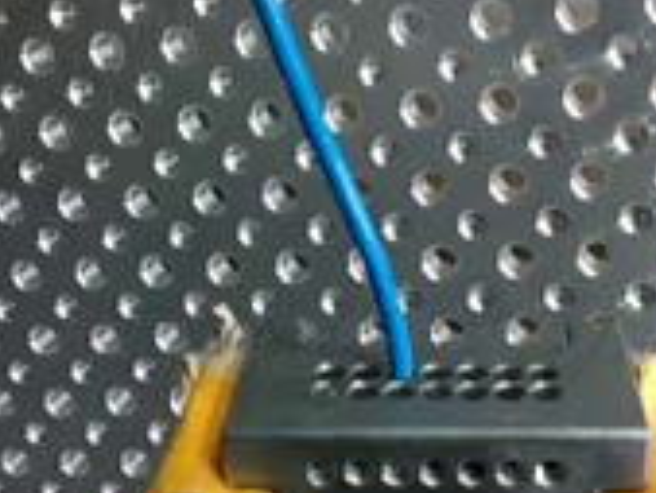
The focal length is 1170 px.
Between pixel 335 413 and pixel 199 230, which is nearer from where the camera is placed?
pixel 335 413

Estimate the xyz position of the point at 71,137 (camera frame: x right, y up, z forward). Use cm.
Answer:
(-6.8, 2.9, 31.6)

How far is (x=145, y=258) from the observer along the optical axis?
1.060 feet

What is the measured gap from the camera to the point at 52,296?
338 millimetres

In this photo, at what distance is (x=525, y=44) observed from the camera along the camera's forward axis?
0.269 metres

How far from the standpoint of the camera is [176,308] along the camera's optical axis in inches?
12.83

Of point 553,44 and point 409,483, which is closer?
point 409,483

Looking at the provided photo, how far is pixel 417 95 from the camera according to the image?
0.284m

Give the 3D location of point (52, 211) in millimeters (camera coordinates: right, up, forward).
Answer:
(-75, 10, 327)

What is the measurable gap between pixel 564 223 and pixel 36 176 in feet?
0.475

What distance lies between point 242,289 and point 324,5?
81 mm

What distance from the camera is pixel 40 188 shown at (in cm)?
32.5

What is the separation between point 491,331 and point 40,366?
0.444 ft

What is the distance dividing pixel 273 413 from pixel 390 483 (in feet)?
0.044

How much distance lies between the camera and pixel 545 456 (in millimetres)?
111

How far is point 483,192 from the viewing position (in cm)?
28.5
